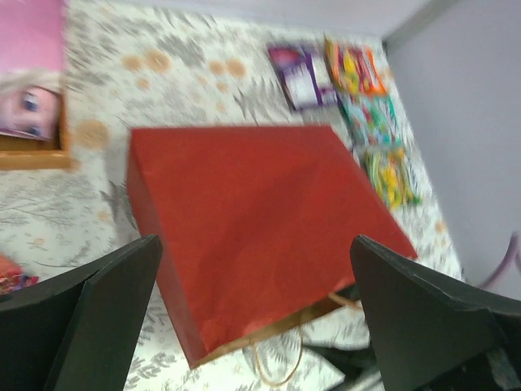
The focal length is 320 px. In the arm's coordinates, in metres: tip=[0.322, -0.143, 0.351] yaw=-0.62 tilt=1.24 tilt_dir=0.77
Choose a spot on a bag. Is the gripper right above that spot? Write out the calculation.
Bag: at (252, 228)
Spot straight below the gripper: (144, 282)
Gap right in the image ~ 0.078 m
Gap up in the image ~ 0.049 m
Image right, in the arm's axes = (cos(yaw), sin(yaw)) = (cos(-0.62), sin(-0.62)) = (0.814, -0.581)
Image up, in the arm's axes = (-sin(yaw), cos(yaw)) = (0.581, 0.814)
Move = gap right * image right + gap up * image up = 0.078 * (0.814, -0.581) + 0.049 * (0.581, 0.814) = (0.092, -0.005) m
Target = tip + move = (0.322, -0.143) + (0.092, -0.005) = (0.414, -0.148) m
Distance to move = sqrt(0.092**2 + (-0.005)**2) = 0.092 m
Lined up (within 0.02 m)? 0.092 >= 0.02, so no
